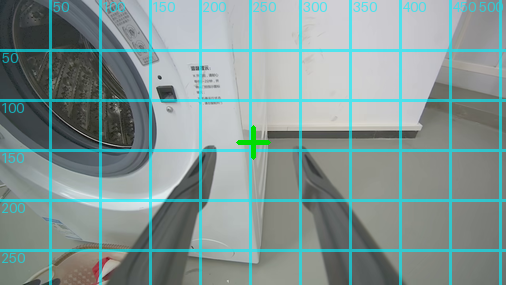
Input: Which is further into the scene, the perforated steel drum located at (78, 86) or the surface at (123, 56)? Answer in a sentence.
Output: The perforated steel drum located at (78, 86) is further.
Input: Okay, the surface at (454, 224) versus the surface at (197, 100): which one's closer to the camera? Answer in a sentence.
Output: It's the surface at (197, 100).
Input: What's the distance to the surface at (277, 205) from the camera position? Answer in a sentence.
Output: I'd say 0.666 meters.
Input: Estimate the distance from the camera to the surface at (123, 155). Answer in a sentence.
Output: The surface at (123, 155) sits about 0.388 meters away.
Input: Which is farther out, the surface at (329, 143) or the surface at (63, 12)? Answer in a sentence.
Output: The surface at (329, 143), it's more distant.
